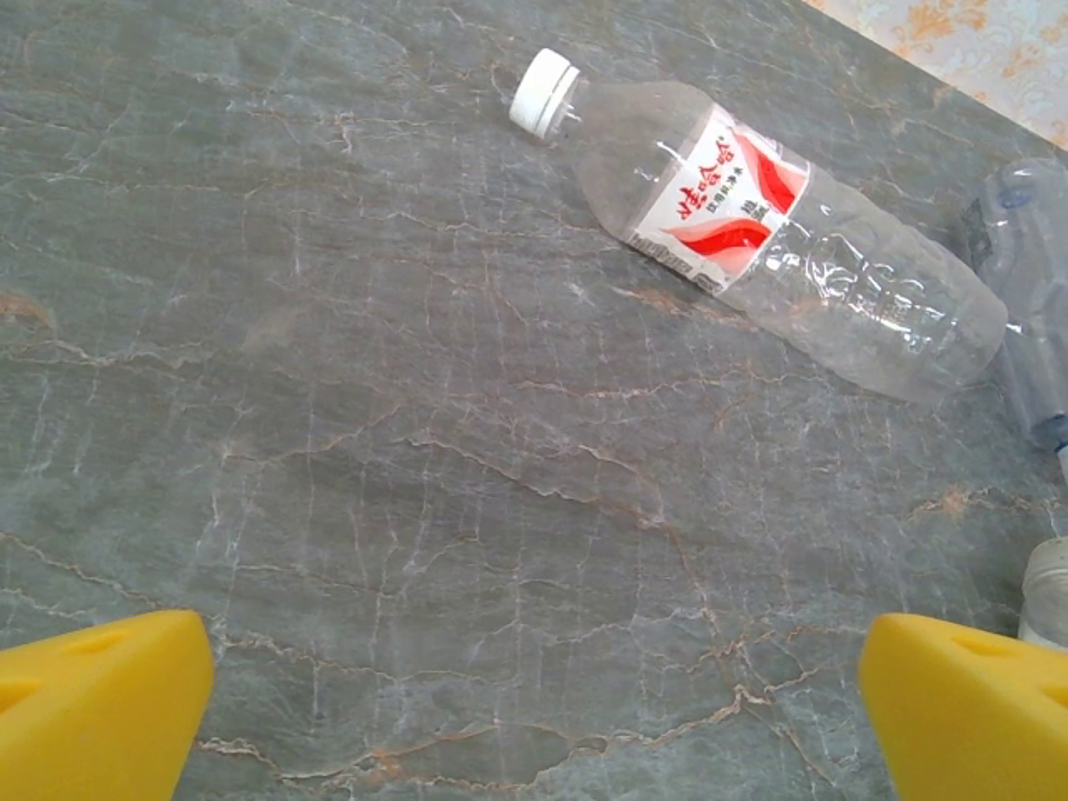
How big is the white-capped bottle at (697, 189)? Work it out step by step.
Physical size ≈ 22.4 cm
Endpoints: (524, 77), (980, 371)
Apparent size = sqrt((980 - 524)^2 + (371 - 77)^2) = 543 px
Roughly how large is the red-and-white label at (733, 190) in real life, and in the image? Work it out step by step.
Physical size ≈ 6.2 cm
Endpoints: (680, 272), (767, 138)
Apparent size = sqrt((767 - 680)^2 + (272 - 138)^2) = 160 px
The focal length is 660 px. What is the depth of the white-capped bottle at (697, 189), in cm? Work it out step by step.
Depth = focal length * physical size / apparent size = 660 * 22.4 / 543 = 27.2 cm
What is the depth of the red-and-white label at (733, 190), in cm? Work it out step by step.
Depth = focal length * physical size / apparent size = 660 * 6.2 / 160 = 25.6 cm
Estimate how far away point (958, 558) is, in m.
0.288
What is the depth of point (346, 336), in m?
0.239
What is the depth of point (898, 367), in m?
0.277
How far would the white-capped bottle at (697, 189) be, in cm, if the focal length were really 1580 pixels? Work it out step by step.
Depth = focal length * physical size / apparent size = 1580 * 22.4 / 543 = 65.2 cm
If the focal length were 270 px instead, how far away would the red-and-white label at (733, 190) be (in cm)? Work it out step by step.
Depth = focal length * physical size / apparent size = 270 * 6.2 / 160 = 10.5 cm
